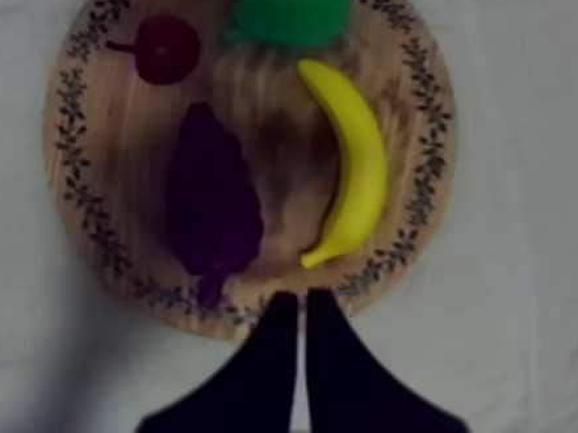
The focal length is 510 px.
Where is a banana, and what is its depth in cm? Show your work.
Pixel: (354, 163)
Edge pixels: (342, 74), (345, 254)
Apparent size = sqrt((345 - 342)^2 + (254 - 74)^2) = 180 px
Physical size: about 12.3 cm
Depth = focal length * physical size / apparent size = 510 * 12.3 / 180 = 34.9 cm
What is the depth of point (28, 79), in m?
0.313
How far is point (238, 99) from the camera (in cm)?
34.8
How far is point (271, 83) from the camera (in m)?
0.352
